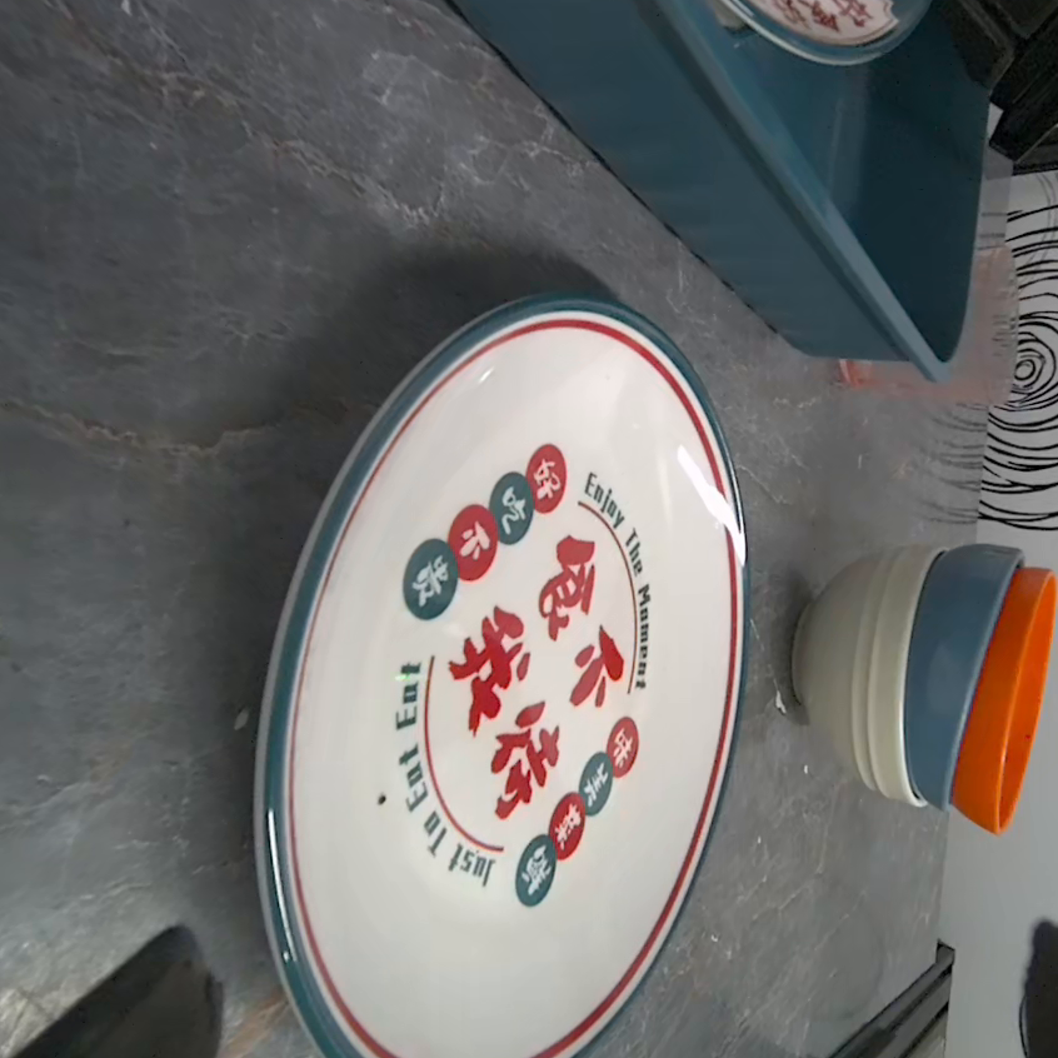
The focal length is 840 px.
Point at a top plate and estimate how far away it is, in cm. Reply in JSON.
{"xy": [509, 650], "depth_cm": 23.7}
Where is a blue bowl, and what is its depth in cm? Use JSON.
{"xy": [968, 583], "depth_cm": 36.2}
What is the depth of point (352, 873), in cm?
19.0
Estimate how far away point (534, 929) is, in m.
0.247
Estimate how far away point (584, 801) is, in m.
0.269
